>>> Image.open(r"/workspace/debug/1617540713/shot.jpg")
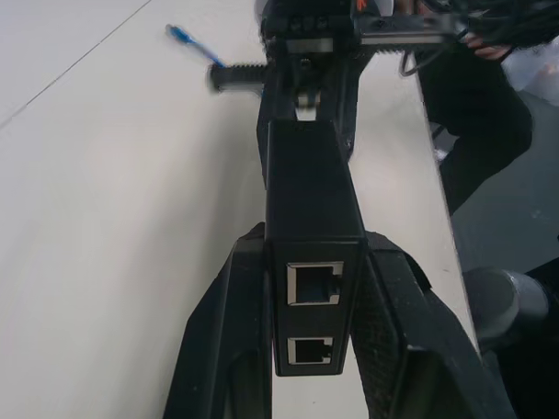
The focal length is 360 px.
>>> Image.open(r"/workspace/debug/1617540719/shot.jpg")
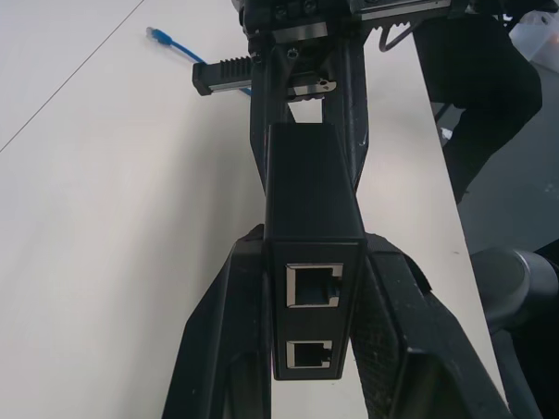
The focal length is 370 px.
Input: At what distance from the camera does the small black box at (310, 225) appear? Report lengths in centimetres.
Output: 7.4 centimetres
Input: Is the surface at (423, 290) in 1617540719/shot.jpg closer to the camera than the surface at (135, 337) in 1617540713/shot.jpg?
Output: Yes
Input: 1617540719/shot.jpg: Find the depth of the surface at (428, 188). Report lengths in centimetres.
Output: 28.8 centimetres
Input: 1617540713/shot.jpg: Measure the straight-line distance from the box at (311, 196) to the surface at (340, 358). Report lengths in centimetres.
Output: 4.2 centimetres
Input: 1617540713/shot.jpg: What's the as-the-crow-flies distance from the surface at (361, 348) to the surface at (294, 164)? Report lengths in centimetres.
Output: 4.7 centimetres
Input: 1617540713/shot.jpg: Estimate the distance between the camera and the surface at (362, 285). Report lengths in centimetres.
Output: 7.5 centimetres
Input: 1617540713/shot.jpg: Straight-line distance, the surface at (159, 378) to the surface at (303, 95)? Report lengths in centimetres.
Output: 15.3 centimetres
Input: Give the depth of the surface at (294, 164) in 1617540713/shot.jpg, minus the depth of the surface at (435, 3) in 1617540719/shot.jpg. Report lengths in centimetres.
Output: -2.8 centimetres
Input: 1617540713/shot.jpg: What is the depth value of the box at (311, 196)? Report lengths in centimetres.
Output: 8.2 centimetres
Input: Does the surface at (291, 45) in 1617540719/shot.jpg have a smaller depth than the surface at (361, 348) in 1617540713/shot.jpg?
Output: No
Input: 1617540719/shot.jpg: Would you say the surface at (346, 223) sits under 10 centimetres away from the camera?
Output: Yes
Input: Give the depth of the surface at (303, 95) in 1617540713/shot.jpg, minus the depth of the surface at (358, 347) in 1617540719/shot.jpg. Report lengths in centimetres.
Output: 8.5 centimetres
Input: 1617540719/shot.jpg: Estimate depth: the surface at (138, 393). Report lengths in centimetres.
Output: 17.8 centimetres
